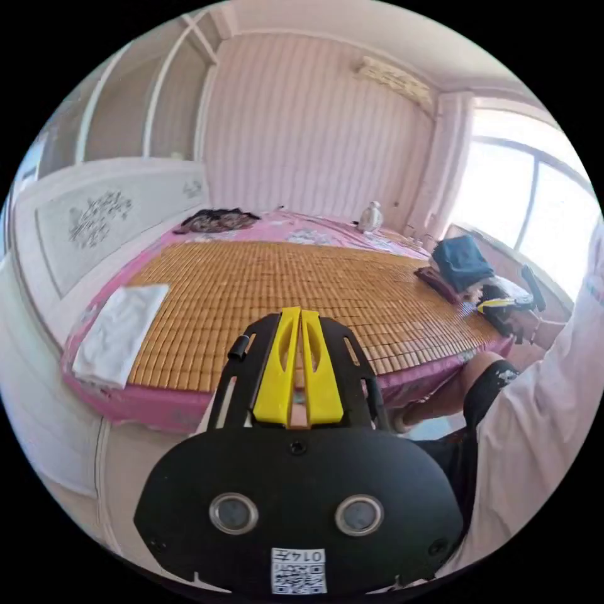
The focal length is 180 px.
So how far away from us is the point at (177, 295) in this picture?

0.457 m.

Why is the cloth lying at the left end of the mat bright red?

It isn't red; it's white.

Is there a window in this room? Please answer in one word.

Yes

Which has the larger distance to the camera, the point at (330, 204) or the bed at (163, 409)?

The point at (330, 204).

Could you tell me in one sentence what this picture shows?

A fisheye view of a bedroom shows a black and yellow gripper in front of a bed covered with a brown tiled mat, with folded fabric on it and a person on the right.

